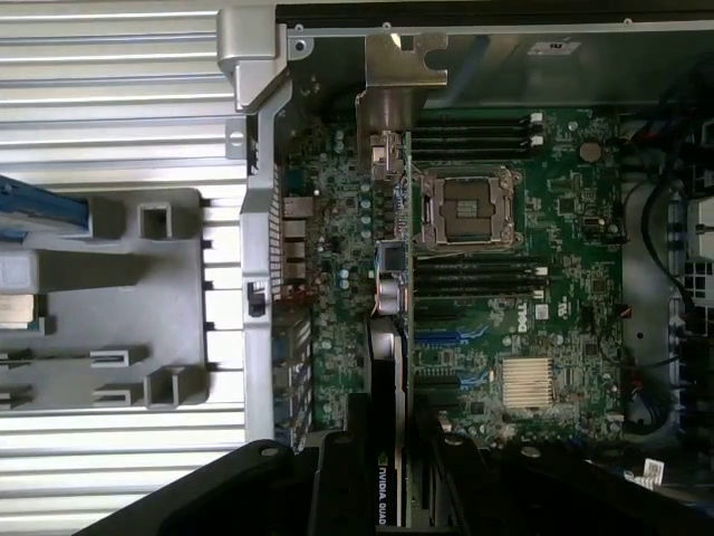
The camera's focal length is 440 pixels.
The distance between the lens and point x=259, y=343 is 9.9 in.
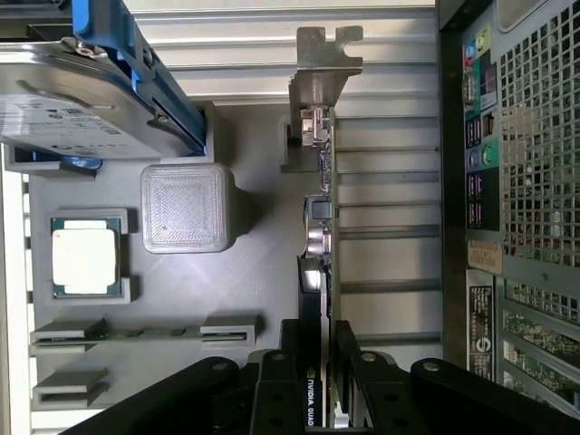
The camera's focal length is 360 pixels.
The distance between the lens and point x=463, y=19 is 8.7 in.
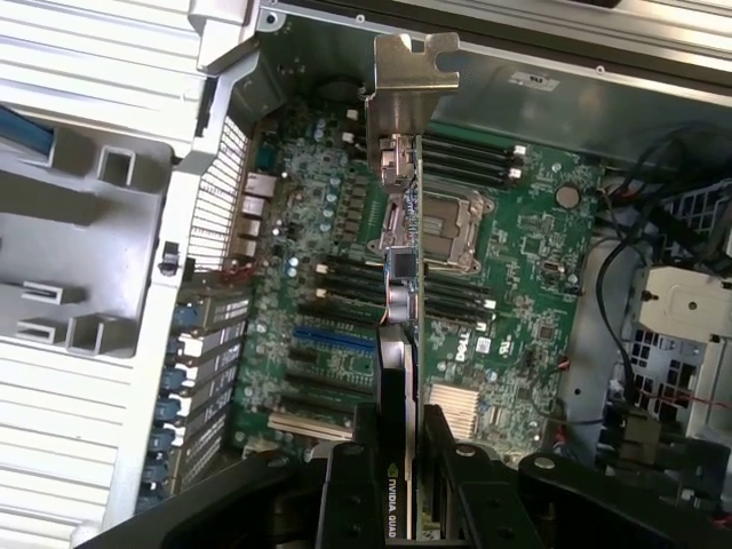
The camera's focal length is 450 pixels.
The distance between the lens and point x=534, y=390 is 16.0 in.
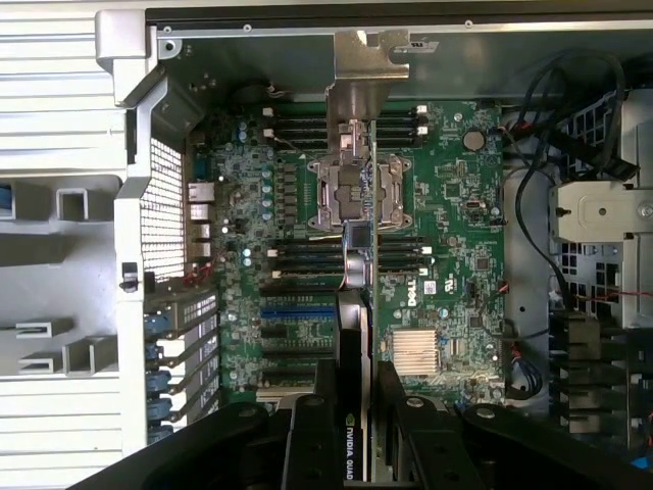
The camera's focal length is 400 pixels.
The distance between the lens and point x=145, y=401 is 10.0 in.
